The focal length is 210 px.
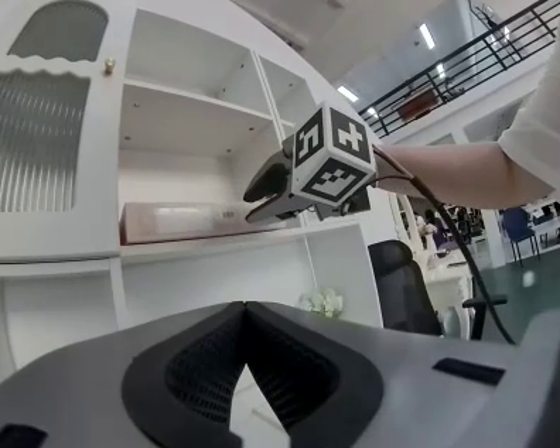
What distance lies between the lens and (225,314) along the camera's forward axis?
0.319 ft

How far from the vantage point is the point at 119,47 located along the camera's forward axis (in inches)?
10.14

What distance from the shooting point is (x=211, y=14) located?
0.854 meters

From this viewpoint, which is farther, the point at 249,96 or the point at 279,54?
the point at 279,54

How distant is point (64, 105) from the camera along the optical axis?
7.50 inches

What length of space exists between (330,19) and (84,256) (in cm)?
617.0

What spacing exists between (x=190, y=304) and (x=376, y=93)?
6.773 m

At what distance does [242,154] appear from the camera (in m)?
0.638

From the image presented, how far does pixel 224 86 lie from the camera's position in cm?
68.2

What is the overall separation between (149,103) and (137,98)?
0.093 ft

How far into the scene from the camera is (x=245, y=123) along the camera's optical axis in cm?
51.6

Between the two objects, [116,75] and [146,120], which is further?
[146,120]

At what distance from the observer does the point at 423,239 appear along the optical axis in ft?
7.353

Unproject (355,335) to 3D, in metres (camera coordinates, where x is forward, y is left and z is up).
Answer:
(0.079, -0.030, -0.043)

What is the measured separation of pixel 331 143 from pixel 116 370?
202mm

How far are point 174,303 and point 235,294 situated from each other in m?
0.180

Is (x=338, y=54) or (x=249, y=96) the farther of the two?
(x=338, y=54)

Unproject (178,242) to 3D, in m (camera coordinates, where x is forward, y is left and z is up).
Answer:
(0.294, 0.148, -0.030)

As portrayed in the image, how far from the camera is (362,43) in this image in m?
4.050

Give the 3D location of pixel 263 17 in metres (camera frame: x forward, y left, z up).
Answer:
(3.365, 0.202, 4.412)

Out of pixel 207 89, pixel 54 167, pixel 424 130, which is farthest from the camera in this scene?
pixel 424 130

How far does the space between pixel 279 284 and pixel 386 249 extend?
72.7 centimetres

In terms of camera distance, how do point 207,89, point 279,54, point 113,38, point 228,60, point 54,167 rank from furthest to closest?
1. point 279,54
2. point 207,89
3. point 228,60
4. point 113,38
5. point 54,167
